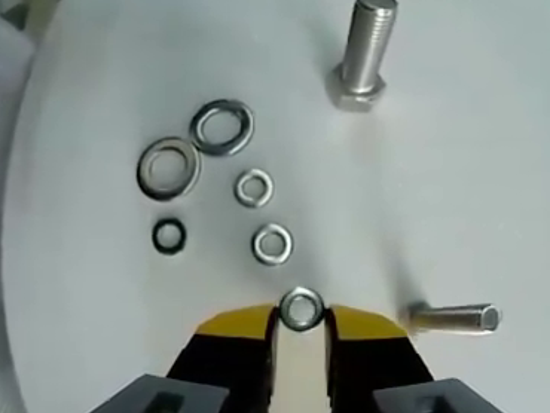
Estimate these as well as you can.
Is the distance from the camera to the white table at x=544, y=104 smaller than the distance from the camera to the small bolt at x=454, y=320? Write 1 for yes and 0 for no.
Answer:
0
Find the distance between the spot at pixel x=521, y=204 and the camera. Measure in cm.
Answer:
14.1 centimetres
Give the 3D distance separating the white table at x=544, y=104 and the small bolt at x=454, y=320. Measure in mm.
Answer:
197 millimetres
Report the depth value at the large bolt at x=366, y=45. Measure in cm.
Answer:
12.4 centimetres
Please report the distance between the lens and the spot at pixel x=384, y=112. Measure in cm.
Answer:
16.3 centimetres
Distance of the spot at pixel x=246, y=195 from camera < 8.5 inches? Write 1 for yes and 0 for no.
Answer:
1
